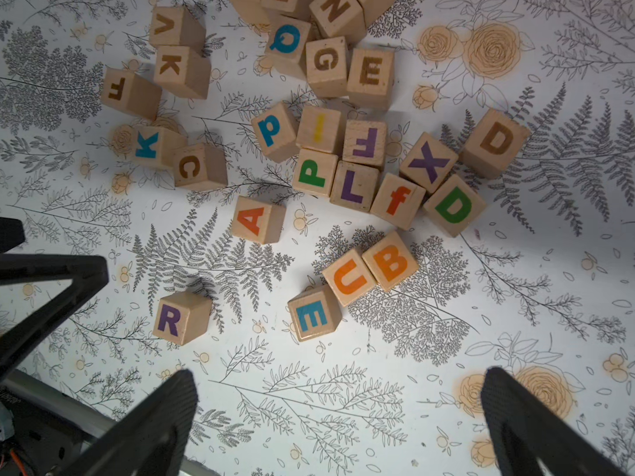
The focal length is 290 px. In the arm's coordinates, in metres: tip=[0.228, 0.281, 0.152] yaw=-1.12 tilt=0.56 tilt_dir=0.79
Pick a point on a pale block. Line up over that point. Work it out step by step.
Pale block: pixel (391, 261)
Going straight down, the gripper lands at: (373, 297)
Error right in the picture ≈ 0.014 m
Error up in the picture ≈ 0.029 m
Picture right, in the arm's axes = (cos(yaw), sin(yaw)) = (cos(-1.12), sin(-1.12)) = (0.436, -0.900)
Picture up, in the arm's axes = (-sin(yaw), cos(yaw)) = (0.900, 0.436)
Move = error right · picture right + error up · picture up = 0.014 · (0.436, -0.900) + 0.029 · (0.900, 0.436) = (0.032, 0.000) m
Target = tip + move = (0.228, 0.281) + (0.032, 0.000) = (0.260, 0.281) m
Length of the move = √(0.032² + 0.000²) = 0.032 m
Lined up to begin with (within 0.02 m)? 0.032 ≥ 0.02, so no
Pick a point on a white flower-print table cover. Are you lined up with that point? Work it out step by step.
White flower-print table cover: pixel (590, 289)
Going straight down, the gripper lands at: (373, 297)
Error right in the picture ≈ 0.150 m
Error up in the picture ≈ 0.012 m
Picture right, in the arm's axes = (cos(yaw), sin(yaw)) = (cos(-1.12), sin(-1.12)) = (0.436, -0.900)
Picture up, in the arm's axes = (-sin(yaw), cos(yaw)) = (0.900, 0.436)
Move = error right · picture right + error up · picture up = 0.150 · (0.436, -0.900) + 0.012 · (0.900, 0.436) = (0.076, -0.130) m
Target = tip + move = (0.228, 0.281) + (0.076, -0.130) = (0.304, 0.151) m
Length of the move = √(0.076² + (-0.130)²) = 0.151 m
Lined up (within 0.02 m)? 0.151 ≥ 0.02, so no
